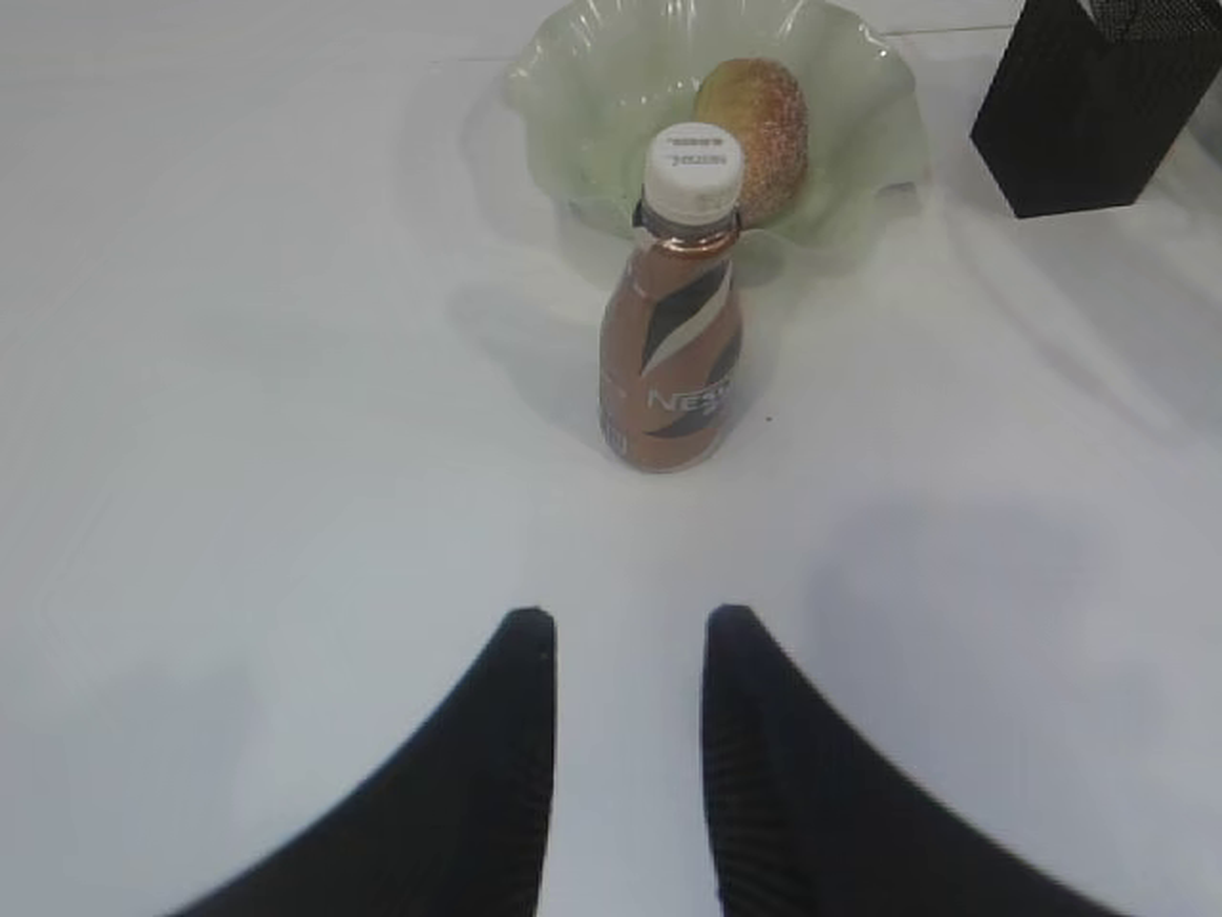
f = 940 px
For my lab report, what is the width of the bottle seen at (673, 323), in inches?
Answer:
That'd be about 1.8 inches.
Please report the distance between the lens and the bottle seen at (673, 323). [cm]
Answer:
Its depth is about 34.5 centimeters.
